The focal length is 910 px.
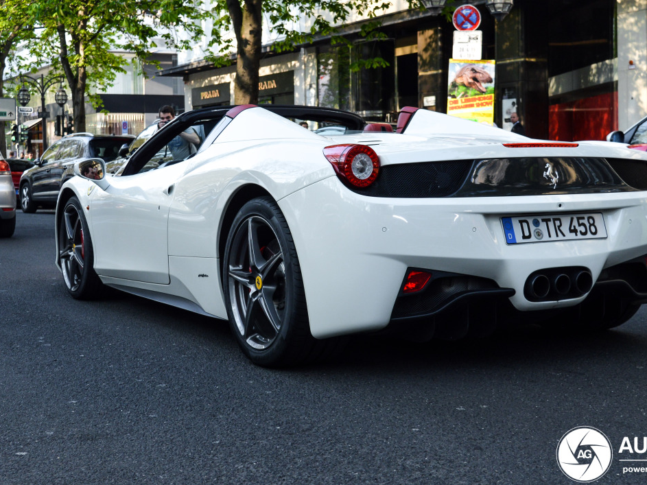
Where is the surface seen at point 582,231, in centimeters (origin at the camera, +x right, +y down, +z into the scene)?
(108, -5, 377)

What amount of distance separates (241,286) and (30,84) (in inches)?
1482

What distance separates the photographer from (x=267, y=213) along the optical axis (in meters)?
3.91

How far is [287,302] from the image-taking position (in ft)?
12.5

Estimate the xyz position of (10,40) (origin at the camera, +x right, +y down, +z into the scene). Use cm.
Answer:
(-1146, -739, 3337)

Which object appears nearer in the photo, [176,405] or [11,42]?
[176,405]

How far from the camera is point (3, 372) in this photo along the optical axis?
13.8 ft

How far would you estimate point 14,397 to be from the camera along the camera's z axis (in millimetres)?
3733

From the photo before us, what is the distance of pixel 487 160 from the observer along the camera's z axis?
3693 mm

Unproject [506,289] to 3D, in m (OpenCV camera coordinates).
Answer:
(0.73, 0.18, 3.59)

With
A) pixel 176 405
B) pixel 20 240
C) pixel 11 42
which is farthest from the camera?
pixel 11 42

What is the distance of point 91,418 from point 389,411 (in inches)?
43.7

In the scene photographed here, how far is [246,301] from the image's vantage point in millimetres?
4234

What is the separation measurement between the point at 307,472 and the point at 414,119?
269cm

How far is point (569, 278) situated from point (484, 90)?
8.88m

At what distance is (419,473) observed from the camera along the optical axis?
2698 millimetres

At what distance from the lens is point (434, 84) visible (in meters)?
22.1

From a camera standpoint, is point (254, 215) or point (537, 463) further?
point (254, 215)

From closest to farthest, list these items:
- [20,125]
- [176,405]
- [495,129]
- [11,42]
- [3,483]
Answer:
[3,483]
[176,405]
[495,129]
[11,42]
[20,125]

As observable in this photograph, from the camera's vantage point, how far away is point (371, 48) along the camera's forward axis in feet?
79.5

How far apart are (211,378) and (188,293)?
2.94 feet

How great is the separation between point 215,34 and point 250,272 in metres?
16.4

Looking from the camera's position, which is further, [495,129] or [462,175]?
[495,129]
